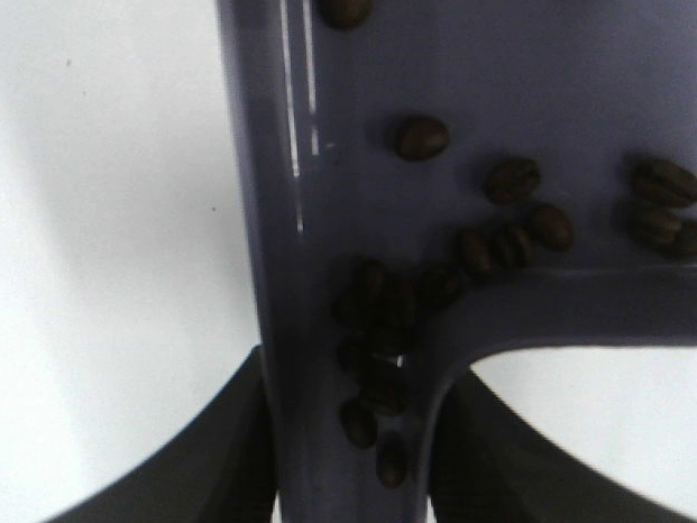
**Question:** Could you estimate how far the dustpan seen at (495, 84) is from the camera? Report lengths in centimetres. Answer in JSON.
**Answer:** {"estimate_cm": 11.1}

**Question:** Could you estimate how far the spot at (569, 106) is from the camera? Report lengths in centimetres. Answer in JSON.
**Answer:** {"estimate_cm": 11.1}

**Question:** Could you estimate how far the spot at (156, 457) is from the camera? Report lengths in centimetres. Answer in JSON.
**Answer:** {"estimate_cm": 7.8}

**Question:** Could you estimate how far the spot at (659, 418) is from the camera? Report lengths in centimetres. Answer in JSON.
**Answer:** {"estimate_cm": 17.4}

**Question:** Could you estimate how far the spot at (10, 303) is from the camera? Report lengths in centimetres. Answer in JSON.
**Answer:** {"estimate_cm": 14.9}

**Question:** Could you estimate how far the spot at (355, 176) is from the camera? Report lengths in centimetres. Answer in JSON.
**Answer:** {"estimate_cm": 11.9}

